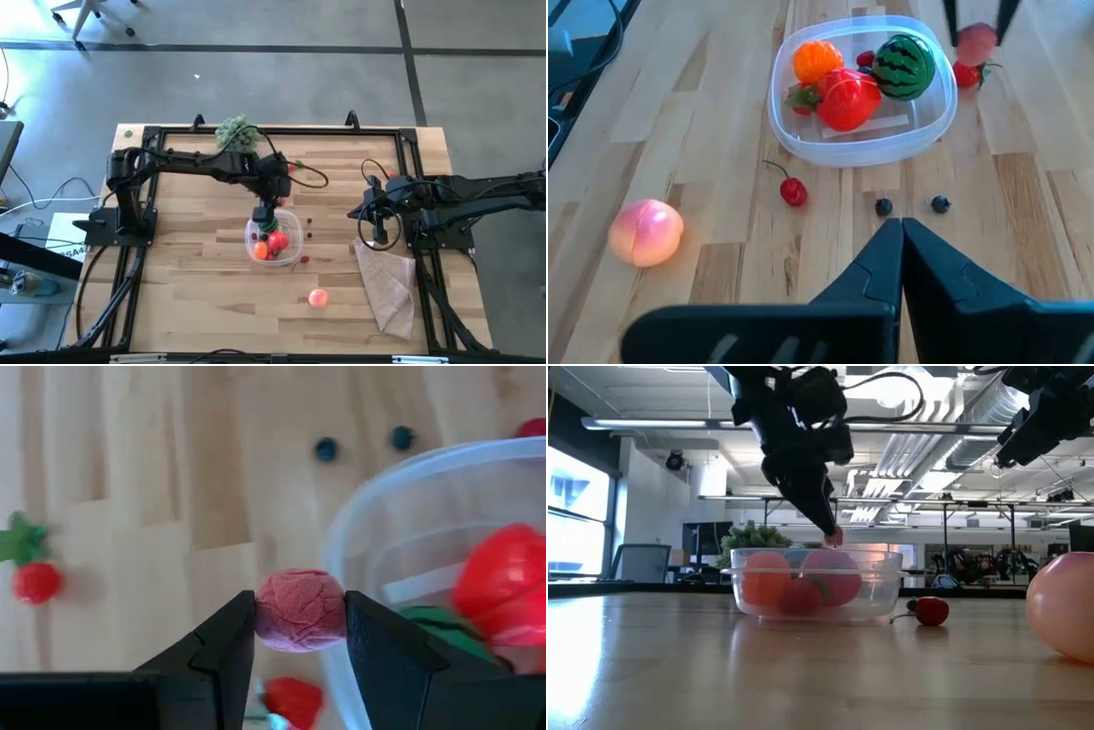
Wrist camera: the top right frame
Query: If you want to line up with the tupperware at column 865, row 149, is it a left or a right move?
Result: left
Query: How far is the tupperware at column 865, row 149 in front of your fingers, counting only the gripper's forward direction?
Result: about 19.9 cm
